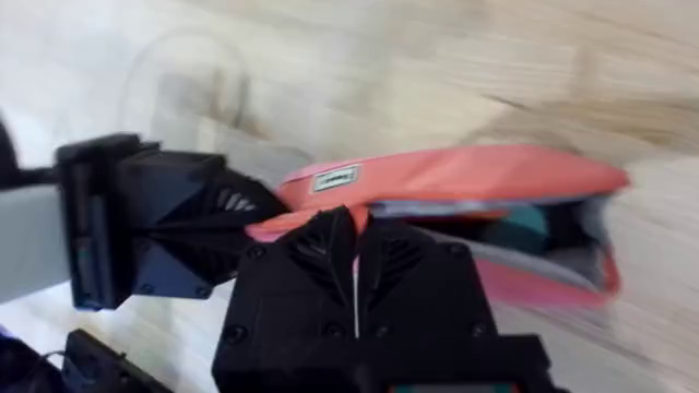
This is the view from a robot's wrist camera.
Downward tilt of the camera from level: 68°
